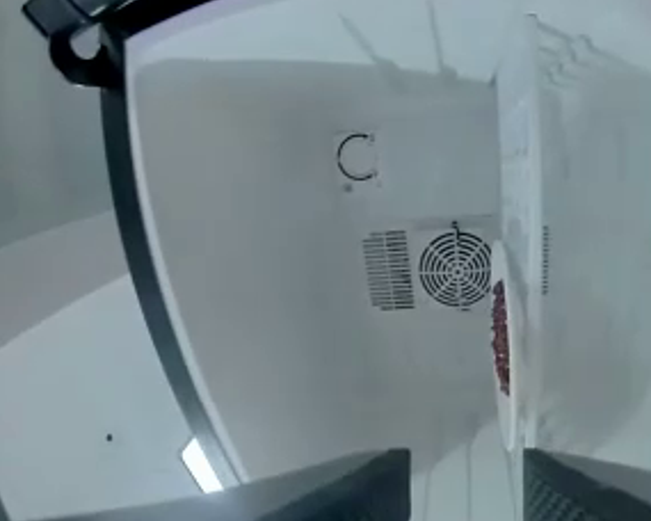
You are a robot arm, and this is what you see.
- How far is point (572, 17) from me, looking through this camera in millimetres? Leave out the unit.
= 119
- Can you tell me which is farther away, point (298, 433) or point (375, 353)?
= point (375, 353)
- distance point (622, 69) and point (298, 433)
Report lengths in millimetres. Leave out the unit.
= 376
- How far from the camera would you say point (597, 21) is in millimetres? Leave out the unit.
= 116
